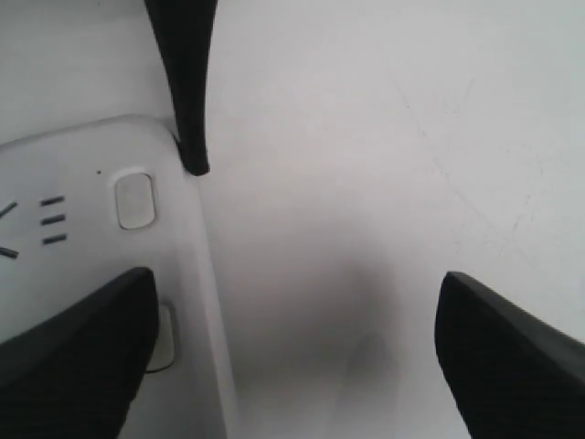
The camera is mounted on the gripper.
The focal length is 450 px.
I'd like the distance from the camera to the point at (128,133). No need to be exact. 0.15 m
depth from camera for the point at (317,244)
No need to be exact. 0.16 m
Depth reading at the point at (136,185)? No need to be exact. 0.14 m
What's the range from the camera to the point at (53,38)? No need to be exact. 0.19 m
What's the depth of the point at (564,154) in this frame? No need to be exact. 0.17 m
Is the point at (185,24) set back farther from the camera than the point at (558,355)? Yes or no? Yes
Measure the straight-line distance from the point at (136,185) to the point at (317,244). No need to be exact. 0.06 m
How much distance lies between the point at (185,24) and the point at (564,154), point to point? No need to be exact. 0.14 m
